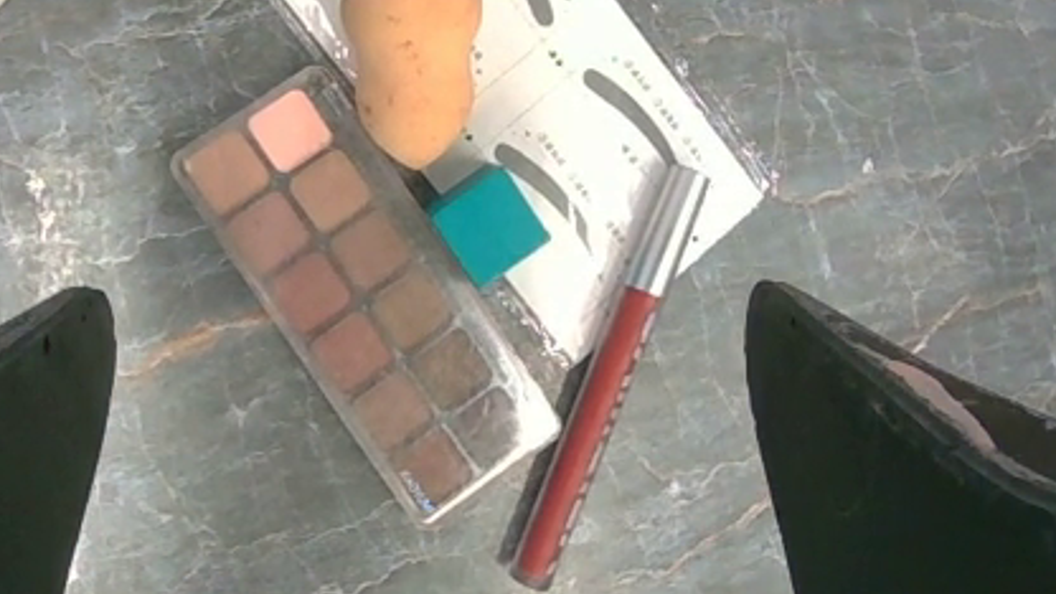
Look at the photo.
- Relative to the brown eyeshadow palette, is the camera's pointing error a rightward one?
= yes
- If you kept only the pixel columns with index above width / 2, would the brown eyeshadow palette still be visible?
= no
